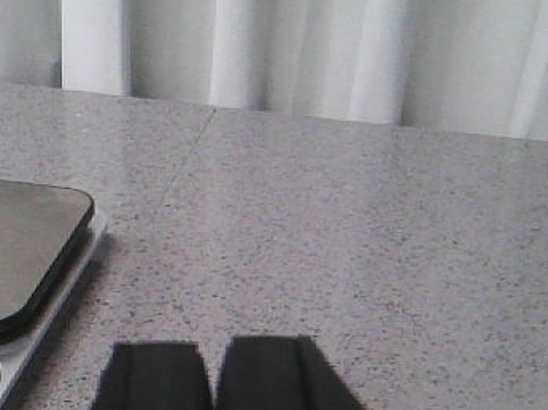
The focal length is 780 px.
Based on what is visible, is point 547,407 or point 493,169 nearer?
point 547,407

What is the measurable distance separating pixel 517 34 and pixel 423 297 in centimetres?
33.1

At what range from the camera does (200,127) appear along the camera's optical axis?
2.212ft

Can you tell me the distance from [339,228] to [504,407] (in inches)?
7.01

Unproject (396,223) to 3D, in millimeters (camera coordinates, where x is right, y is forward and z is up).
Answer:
(83, 550, -12)

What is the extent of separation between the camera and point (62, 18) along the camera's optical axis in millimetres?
729

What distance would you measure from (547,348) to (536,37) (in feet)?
1.136

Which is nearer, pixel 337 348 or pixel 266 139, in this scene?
pixel 337 348

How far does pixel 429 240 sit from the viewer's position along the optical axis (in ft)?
1.749

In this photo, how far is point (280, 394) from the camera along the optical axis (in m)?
0.098

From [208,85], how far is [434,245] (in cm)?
30.8

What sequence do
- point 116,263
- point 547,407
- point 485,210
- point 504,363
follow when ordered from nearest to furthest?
point 547,407 → point 504,363 → point 116,263 → point 485,210

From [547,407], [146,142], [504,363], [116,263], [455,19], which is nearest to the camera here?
[547,407]

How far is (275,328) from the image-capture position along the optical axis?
0.430 metres

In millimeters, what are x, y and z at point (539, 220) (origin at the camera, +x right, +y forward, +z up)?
(184, 574, -10)

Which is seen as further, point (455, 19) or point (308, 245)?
point (455, 19)

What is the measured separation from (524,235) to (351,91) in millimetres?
239

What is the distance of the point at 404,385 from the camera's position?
0.399m

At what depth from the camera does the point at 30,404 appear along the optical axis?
14.04 inches

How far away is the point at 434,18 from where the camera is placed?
27.87 inches

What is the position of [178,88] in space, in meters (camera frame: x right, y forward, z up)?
(-0.093, 0.755, 0.114)

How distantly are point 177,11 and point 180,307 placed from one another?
386mm

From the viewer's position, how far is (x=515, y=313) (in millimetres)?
465
